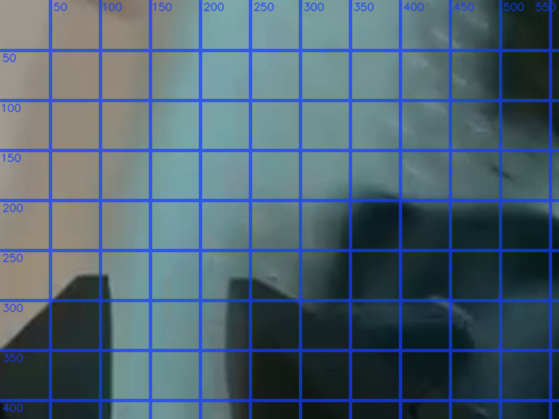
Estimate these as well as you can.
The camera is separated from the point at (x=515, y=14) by 20.3 cm.
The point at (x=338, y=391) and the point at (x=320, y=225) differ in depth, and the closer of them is the point at (x=338, y=391).
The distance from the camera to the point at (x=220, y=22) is 16.5 cm.
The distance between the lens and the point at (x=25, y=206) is 30.1 cm.
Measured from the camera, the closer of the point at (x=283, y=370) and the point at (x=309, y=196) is the point at (x=283, y=370).
